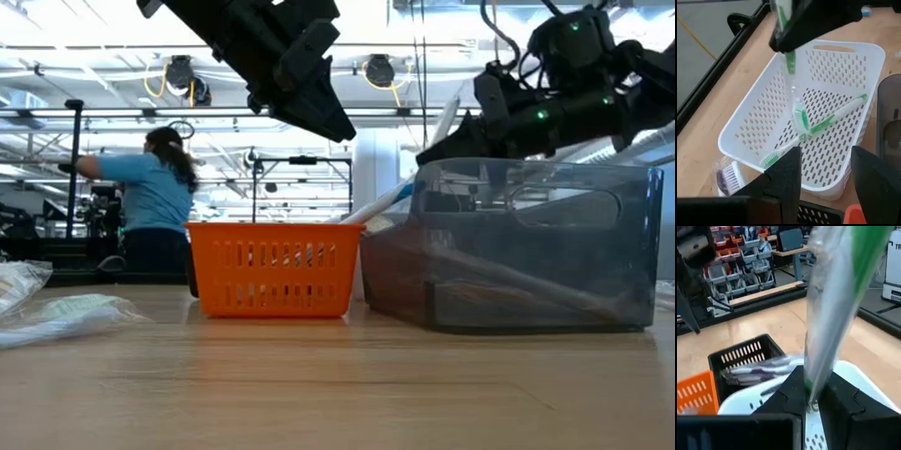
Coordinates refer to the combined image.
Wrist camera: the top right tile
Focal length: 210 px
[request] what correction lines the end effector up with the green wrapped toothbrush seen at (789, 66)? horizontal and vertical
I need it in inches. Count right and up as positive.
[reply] (-1.0, 1.3)
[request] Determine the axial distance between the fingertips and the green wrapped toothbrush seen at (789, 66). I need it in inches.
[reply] 4.0
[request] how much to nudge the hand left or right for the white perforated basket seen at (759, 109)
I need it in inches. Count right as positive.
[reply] -2.9
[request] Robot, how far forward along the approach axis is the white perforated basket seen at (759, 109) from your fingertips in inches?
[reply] 6.8
